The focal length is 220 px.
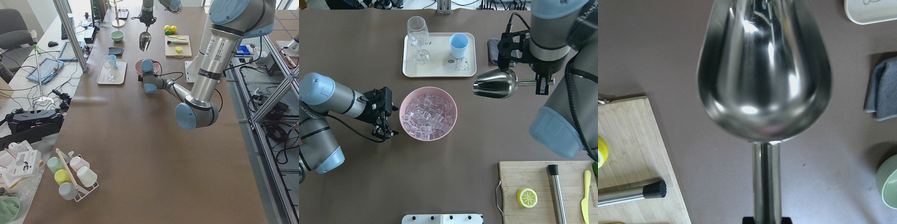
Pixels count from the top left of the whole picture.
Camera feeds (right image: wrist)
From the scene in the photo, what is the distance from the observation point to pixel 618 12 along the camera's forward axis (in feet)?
1.06

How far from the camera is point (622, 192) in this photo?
1.331 ft

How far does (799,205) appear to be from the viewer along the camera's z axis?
1.675 feet

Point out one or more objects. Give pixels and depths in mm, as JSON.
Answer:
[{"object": "trough", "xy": [764, 70], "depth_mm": 131}]

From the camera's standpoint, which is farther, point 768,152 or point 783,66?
point 783,66

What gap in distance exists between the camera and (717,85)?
0.13m

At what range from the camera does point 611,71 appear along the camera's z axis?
353mm

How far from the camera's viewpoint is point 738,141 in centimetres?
42.7

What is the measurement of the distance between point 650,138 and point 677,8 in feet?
0.74

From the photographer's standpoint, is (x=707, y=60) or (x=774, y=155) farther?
(x=707, y=60)

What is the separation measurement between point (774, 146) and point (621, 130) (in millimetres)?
351

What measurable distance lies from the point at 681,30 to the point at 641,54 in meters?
0.08

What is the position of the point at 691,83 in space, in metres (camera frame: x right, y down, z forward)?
(-0.097, -0.049, 0.373)

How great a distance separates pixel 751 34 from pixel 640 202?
0.44m

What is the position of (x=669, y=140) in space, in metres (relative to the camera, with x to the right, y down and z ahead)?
(-0.149, 0.056, 0.411)

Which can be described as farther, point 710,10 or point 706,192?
point 706,192

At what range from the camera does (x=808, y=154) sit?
1.494 ft

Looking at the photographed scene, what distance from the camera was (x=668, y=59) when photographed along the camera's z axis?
35.5cm
